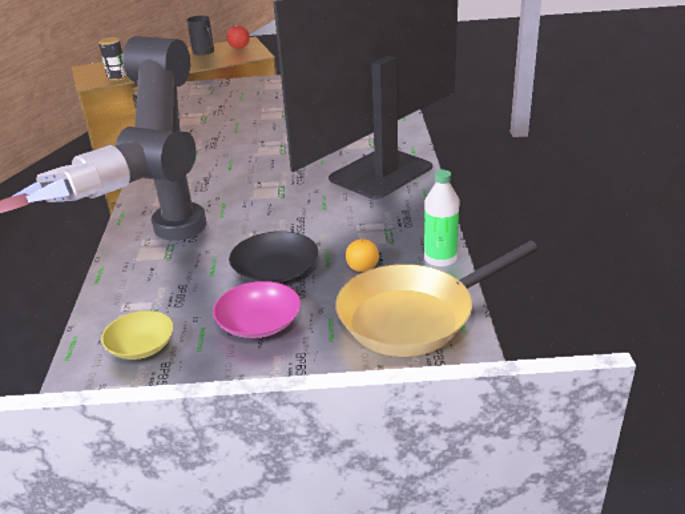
Input: The bowl at (273, 256) is how far from the monitor at (369, 64)?
Output: around 0.48 m
Input: Can you tell how far the pan at (412, 305) is from the camera?
Output: around 1.38 m
Input: What's the depth to the bowl at (273, 256)?
Output: around 1.55 m
